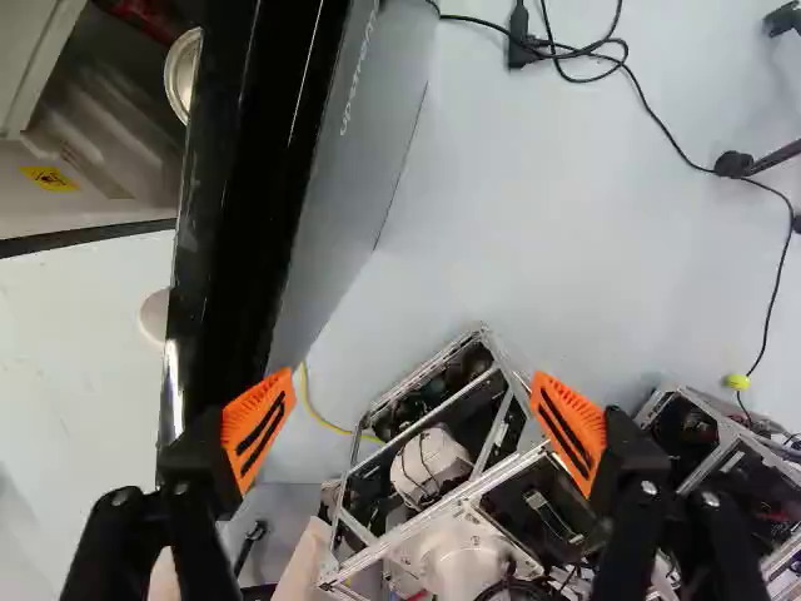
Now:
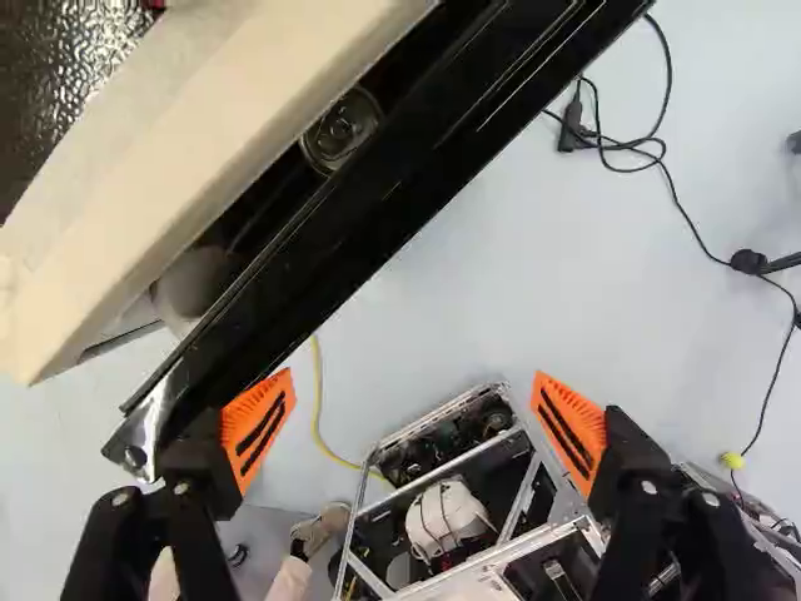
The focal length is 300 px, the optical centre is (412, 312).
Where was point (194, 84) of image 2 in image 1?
out of view
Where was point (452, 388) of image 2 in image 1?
[435, 343]
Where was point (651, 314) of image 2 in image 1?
[633, 238]
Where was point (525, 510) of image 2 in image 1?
[497, 443]
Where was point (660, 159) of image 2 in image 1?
[623, 62]
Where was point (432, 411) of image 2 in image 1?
[417, 368]
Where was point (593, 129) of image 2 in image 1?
[544, 37]
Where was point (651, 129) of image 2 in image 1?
[608, 29]
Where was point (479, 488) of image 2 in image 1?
[461, 433]
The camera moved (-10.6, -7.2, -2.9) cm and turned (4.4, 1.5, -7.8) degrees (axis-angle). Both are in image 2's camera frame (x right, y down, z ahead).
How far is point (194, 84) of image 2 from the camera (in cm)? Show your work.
In image 1: out of view, so can't triangulate
Estimated depth ≈ 10.8 cm
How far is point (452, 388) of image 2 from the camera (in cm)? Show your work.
In image 1: (435, 343)
Lens distortion: small
Without the rotation = (435, 343) rotated by (-4.4, -1.5, 7.8) degrees = (421, 369)
Shift in x = 421 − 452 = -31 px
Pixels from centre = 421 − 412 = 9 px
Depth = (focal length × move right − pixels from centre × move ahead) / shift = (300 × (-10.6) − 9 × (-2.9)) / (-31) = (-3180 − (-26.1)) / (-31) = -3153.9 / (-31) = 101.7 cm
